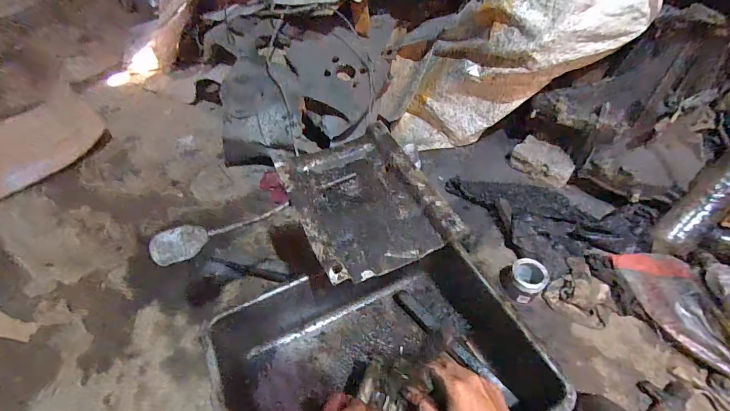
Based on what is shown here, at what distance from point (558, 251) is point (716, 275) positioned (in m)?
0.281

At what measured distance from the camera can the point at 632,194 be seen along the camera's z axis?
0.929 metres

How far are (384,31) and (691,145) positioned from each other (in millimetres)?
799

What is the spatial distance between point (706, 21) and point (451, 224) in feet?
2.390

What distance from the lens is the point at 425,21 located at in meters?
1.044

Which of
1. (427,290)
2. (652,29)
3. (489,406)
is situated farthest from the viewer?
(652,29)

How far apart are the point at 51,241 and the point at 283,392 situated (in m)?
0.806

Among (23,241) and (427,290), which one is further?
(23,241)

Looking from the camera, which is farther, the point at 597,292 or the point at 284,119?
the point at 284,119

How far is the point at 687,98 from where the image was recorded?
0.797 metres

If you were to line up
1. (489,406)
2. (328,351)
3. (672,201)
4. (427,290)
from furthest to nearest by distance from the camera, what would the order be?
(672,201) > (427,290) > (328,351) > (489,406)

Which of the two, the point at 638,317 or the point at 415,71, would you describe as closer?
the point at 638,317

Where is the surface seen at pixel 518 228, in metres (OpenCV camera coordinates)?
(0.371, 0.055, 0.922)

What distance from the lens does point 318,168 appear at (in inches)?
21.40

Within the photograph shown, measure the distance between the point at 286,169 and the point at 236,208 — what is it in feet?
1.797

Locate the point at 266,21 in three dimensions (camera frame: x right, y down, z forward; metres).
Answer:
(-0.265, -0.493, 1.021)

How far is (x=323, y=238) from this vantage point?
449 millimetres

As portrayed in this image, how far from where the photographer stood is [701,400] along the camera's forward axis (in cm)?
70.2

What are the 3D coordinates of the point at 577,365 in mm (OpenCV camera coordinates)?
(425, 321, 763)

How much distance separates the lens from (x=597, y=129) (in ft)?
3.028

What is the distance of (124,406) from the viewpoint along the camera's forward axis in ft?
2.315

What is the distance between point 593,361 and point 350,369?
0.522 metres

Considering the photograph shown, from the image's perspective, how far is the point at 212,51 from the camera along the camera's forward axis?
1.259 meters
